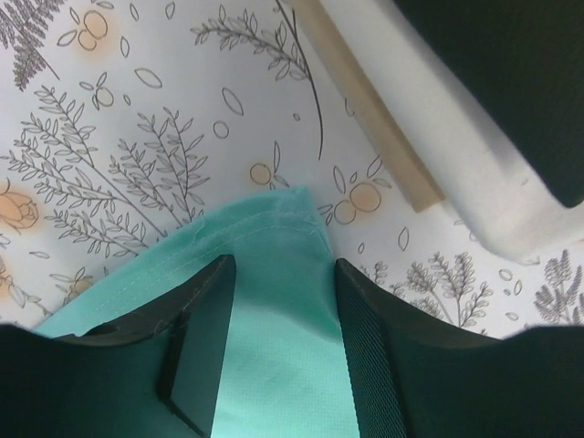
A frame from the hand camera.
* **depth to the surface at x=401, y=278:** 6.0 in
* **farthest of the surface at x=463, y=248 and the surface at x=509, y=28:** the surface at x=463, y=248
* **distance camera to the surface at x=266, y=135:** 5.3 in
